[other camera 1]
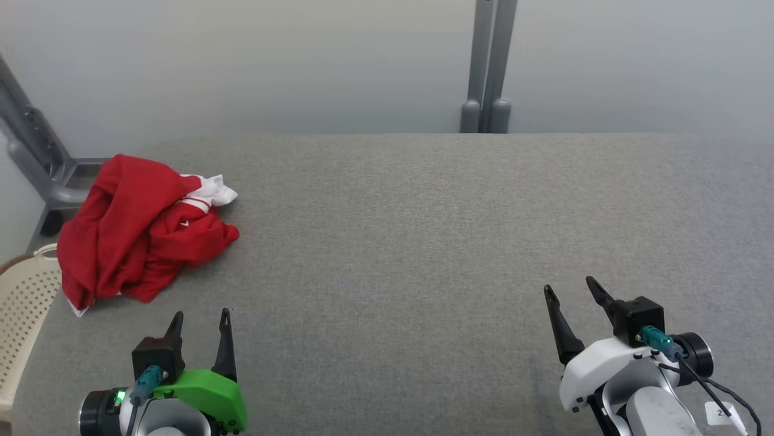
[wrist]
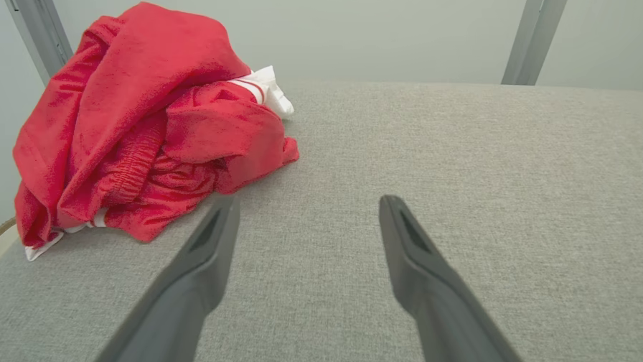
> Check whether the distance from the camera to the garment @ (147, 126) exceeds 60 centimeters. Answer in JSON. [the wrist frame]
{"estimate": false}
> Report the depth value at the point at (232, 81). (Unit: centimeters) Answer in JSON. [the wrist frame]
{"estimate_cm": 28.4}
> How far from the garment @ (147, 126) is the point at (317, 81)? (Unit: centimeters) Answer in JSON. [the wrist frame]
{"estimate_cm": 28.4}
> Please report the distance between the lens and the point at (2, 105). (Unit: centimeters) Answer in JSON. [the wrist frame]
{"estimate_cm": 57.4}
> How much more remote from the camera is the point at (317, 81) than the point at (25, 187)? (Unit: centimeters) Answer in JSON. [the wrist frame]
{"estimate_cm": 25.8}
